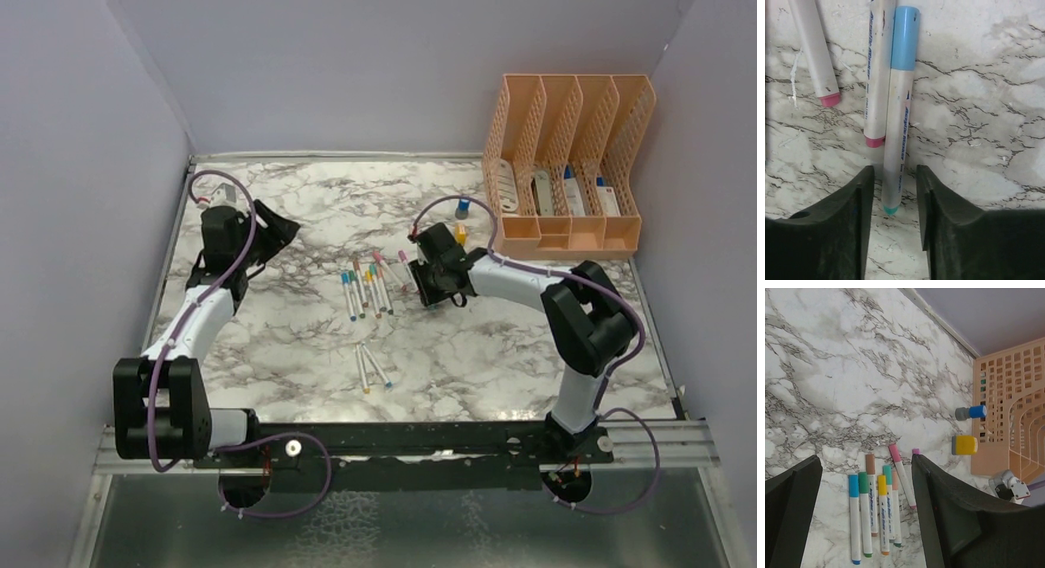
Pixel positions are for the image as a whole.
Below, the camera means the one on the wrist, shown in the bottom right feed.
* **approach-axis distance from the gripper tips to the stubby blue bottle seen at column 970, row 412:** 0.281 m.
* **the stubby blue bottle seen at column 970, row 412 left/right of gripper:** Right.
